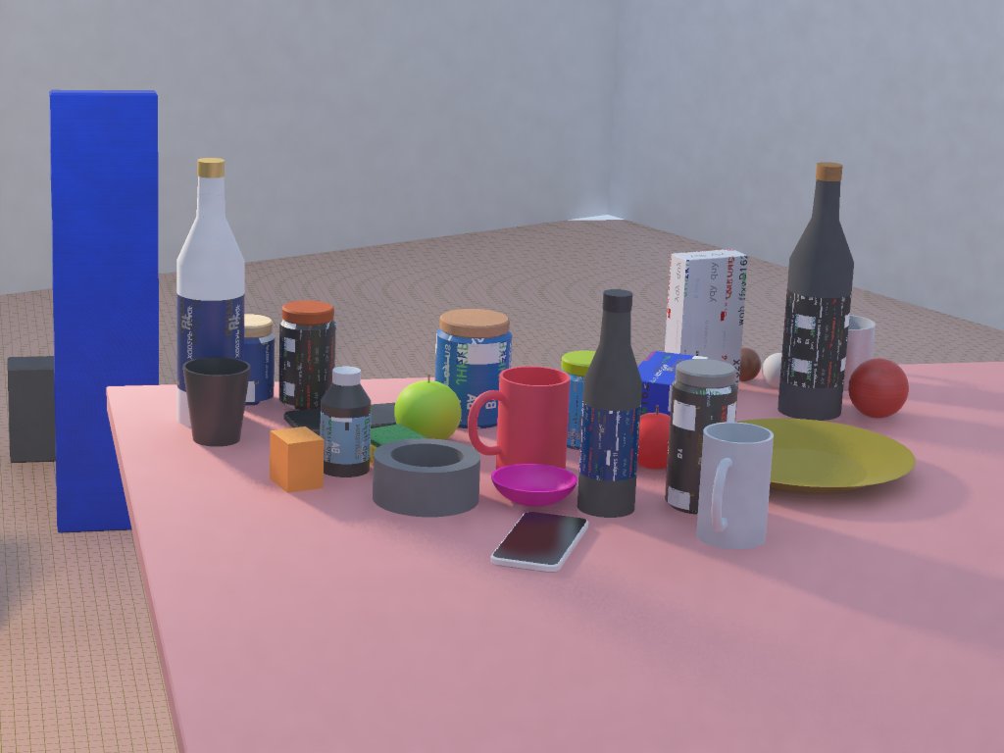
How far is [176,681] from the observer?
1859 mm

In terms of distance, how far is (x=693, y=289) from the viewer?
8.725 feet

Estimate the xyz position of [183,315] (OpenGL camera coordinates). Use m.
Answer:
(-0.356, 0.069, -2.489)

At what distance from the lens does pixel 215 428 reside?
2.448 meters

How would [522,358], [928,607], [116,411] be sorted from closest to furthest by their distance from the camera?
[928,607]
[116,411]
[522,358]

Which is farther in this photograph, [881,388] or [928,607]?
[881,388]

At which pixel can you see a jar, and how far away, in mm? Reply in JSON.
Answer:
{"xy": [473, 358], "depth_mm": 2525}

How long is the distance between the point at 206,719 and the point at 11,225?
447.9cm

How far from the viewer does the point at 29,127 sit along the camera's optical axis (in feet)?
19.819

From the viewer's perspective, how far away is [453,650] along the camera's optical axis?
1.945m

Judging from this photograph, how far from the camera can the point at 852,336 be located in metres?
2.743

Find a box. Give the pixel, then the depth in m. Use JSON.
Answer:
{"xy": [707, 305], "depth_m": 2.674}

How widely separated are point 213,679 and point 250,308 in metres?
4.263

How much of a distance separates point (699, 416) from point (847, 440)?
12.50 inches

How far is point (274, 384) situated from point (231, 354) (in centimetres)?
13.2

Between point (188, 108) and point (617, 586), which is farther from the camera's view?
point (188, 108)

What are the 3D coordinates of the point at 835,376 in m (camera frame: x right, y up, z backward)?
(0.395, 0.001, -2.632)

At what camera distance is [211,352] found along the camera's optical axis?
2491 millimetres

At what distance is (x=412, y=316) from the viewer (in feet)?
19.918
